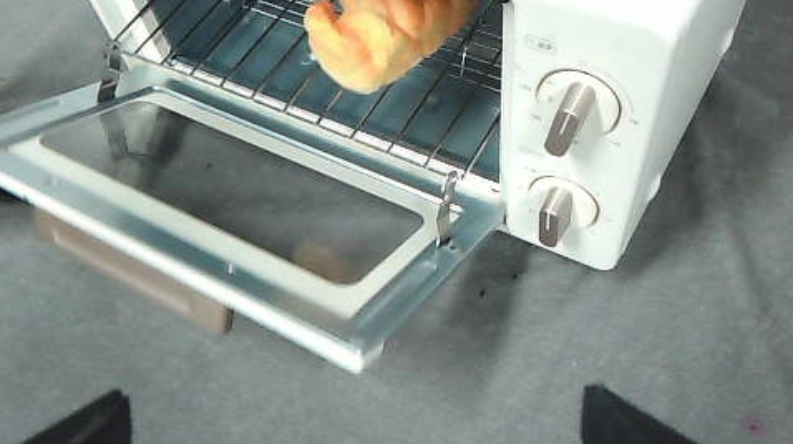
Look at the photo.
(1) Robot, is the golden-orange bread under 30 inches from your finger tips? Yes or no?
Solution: Yes
